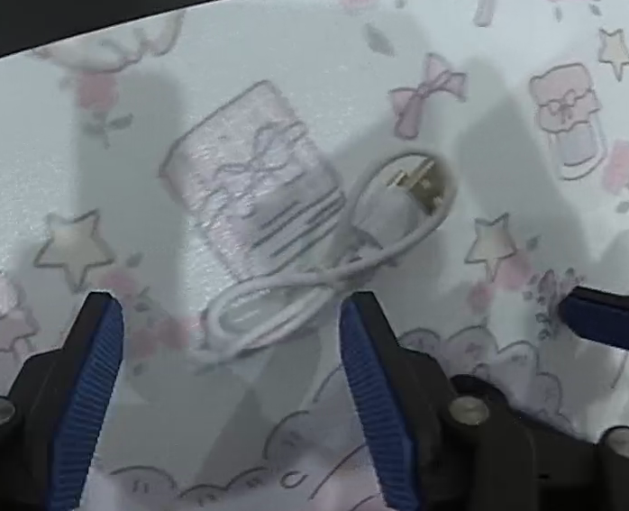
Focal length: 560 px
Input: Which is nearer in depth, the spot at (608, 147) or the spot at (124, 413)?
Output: the spot at (124, 413)
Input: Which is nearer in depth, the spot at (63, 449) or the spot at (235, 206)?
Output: the spot at (63, 449)
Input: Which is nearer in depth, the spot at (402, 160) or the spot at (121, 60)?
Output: the spot at (121, 60)
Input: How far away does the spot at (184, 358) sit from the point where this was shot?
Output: 13.0 cm
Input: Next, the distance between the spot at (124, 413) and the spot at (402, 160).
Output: 9.5 cm
